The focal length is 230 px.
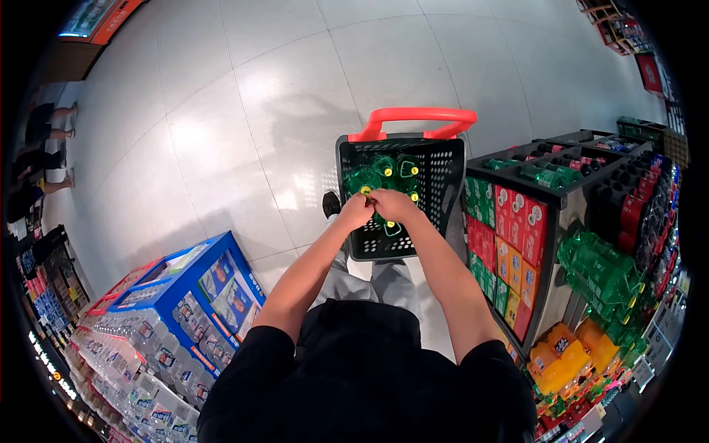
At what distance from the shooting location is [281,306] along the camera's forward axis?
1.054 ft

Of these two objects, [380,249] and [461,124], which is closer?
[461,124]

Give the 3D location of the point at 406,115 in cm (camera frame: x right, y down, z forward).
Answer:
(9.9, -19.2, 38.5)

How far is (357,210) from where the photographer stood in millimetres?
525

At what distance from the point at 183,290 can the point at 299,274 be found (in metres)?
0.808

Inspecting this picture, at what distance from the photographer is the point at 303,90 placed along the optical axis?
3.442 feet

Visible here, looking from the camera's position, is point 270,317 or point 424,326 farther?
point 424,326

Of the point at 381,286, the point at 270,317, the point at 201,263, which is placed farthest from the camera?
the point at 201,263

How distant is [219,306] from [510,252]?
1491 millimetres

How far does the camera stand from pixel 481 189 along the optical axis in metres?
0.924

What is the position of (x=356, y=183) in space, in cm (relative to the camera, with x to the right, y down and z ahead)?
(1.1, -10.6, 70.0)

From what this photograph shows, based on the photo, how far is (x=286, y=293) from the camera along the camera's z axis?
0.340 metres

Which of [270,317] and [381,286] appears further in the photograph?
[381,286]

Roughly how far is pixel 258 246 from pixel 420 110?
49.62 inches

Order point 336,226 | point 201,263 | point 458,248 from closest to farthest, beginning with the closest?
point 336,226, point 201,263, point 458,248

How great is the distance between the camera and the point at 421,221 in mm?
464

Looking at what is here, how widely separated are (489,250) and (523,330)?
0.448m

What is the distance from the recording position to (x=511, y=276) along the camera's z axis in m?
0.802

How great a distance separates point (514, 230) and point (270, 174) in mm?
1236

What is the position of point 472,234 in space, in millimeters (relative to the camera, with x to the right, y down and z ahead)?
(665, 92, 1132)

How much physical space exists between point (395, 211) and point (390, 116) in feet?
0.678

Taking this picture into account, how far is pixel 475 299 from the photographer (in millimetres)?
325

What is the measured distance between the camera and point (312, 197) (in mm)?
1246
